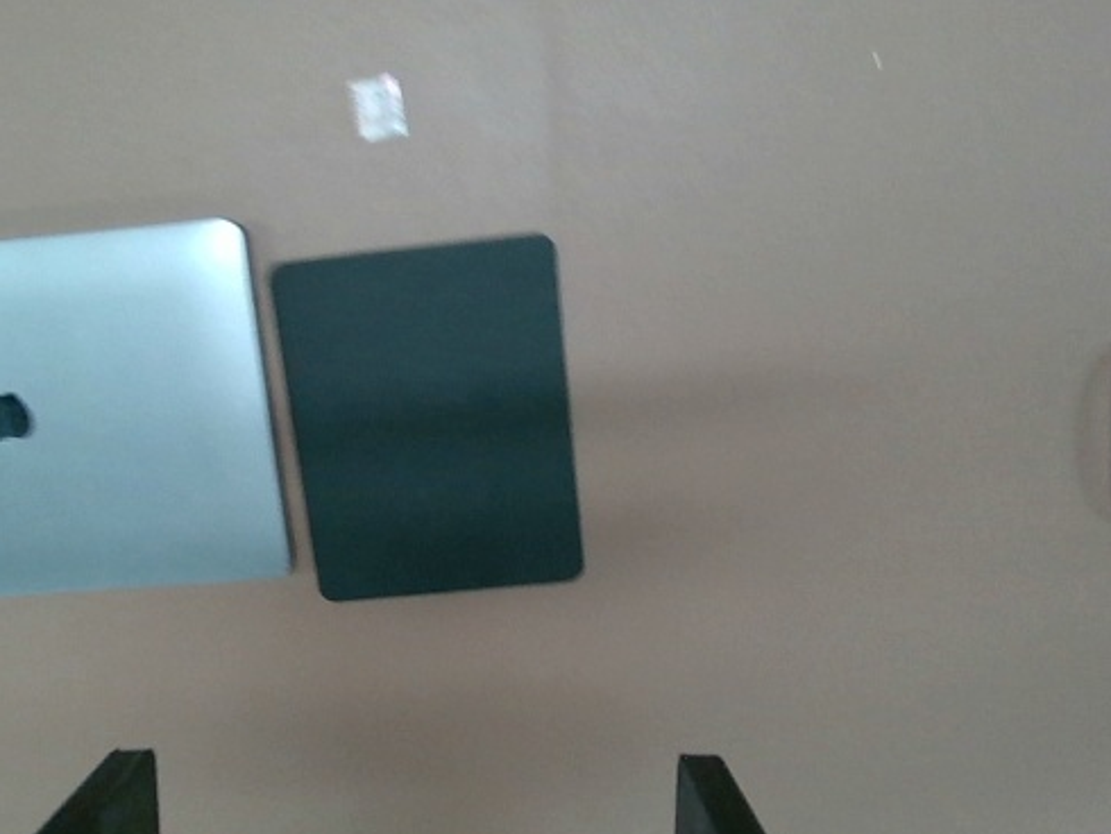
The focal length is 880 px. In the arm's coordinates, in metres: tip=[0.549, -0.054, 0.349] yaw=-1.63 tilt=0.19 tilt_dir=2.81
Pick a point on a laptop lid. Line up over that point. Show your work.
Laptop lid: at (12, 443)
Going straight down, the gripper lands at: (486, 388)
Offset right in the image ~ -0.279 m
Offset up in the image ~ -0.028 m
Image right, in the arm's axes = (cos(yaw), sin(yaw)) = (cos(-1.63), sin(-1.63)) = (-0.059, -0.998)
Image up, in the arm's axes = (-sin(yaw), cos(yaw)) = (0.998, -0.059)
Move = offset right * image right + offset up * image up = -0.279 * (-0.059, -0.998) + (-0.028) * (0.998, -0.059) = (-0.011, 0.280) m
Target = tip + move = (0.549, -0.054) + (-0.011, 0.280) = (0.538, 0.226) m
Distance to move = sqrt((-0.011)**2 + 0.280**2) = 0.280 m
Lined up before the move (within 0.02 m)? 0.280 >= 0.02, so no
